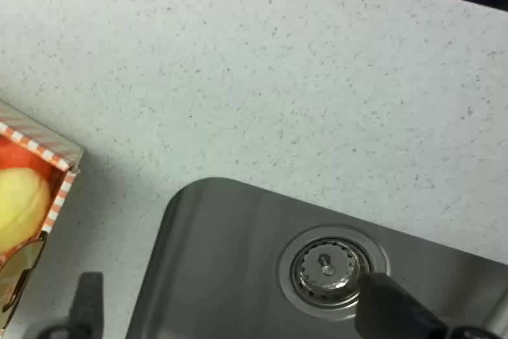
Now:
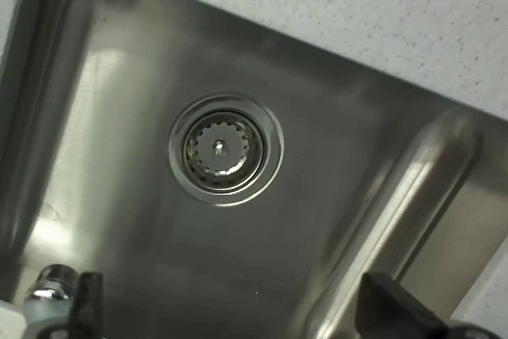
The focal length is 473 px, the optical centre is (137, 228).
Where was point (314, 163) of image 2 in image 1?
[421, 281]
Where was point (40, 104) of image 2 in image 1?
[165, 244]
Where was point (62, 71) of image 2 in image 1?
[182, 215]
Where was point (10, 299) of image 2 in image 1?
out of view
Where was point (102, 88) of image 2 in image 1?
[217, 223]
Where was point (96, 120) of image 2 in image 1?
[211, 249]
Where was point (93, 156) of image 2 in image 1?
[208, 278]
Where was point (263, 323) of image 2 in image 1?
out of view
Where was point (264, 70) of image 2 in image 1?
hidden
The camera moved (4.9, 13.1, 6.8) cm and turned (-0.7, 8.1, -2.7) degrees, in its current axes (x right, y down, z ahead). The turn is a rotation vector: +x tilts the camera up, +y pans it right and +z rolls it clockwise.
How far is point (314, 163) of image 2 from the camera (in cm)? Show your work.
Match in image 1: (421, 281)
Lens distortion: small
With the camera's turn undone = (421, 281) rotated by (0.7, -8.1, 2.7) degrees = (334, 283)
Disparity in y = 283 - 163 = 120 px
Pixels from centre = 283 - 228 = 55 px
Depth = (focal length * move down - pixels from centre * move ahead) / disparity = (473 * 13.1 - 55 * 6.8) / 120 = (6196.3 - 374) / 120 = 5822.3 / 120 = 48.5 cm
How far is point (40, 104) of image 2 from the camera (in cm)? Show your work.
Match in image 1: (165, 244)
Lens distortion: small
With the camera's turn undone = (165, 244) rotated by (0.7, -8.1, 2.7) degrees = (97, 238)
Disparity in y = 238 - 104 = 134 px
Pixels from centre = 238 - 228 = 10 px
Depth = (focal length * move down - pixels from centre * move ahead) / disparity = (473 * 13.1 - 10 * 6.8) / 134 = (6196.3 - 68) / 134 = 6128.3 / 134 = 45.7 cm
